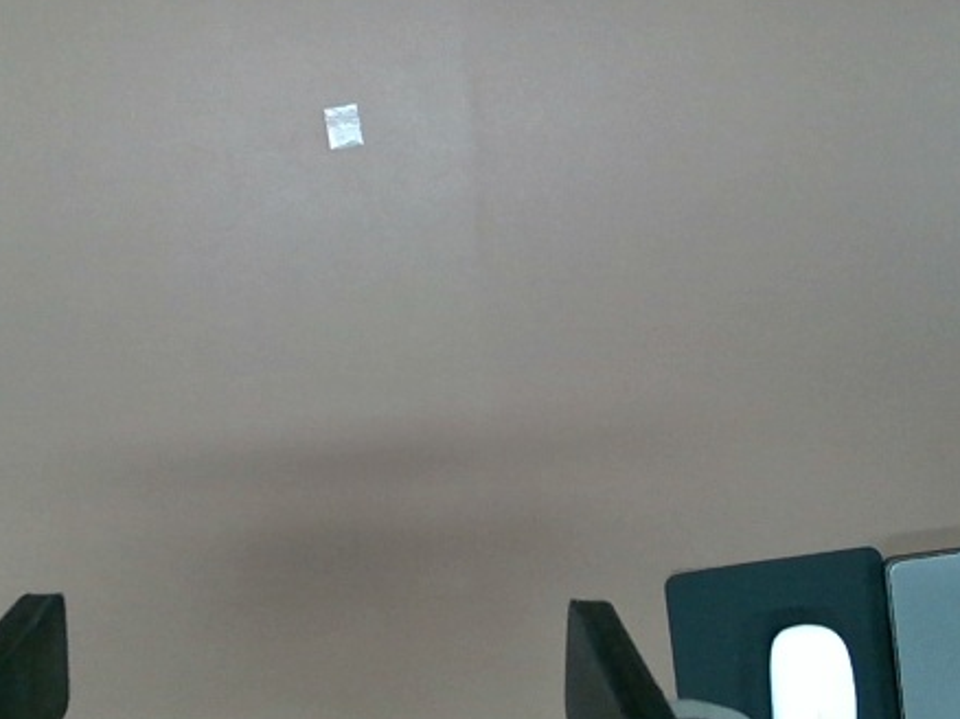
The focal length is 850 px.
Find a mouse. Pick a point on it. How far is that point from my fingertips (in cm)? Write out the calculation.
Where the fingertips would meet: at (319, 618), depth ≈ 16.4 cm
Mouse: at (812, 665), depth ≈ 61.6 cm
Ahead = object depth - fingertip depth = 61.6 - 16.4 = 45.2 cm
Right of the fingertips ≈ 33.2 cm
Down from the fingertips ≈ 20.8 cm
Straight-line distance = √(ahead² + right² + down²) = √(45.2² + 33.2² + 20.8²) = 59.8 cm
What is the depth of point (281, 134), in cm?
61.2
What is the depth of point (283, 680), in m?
0.633
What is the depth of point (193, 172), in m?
0.614
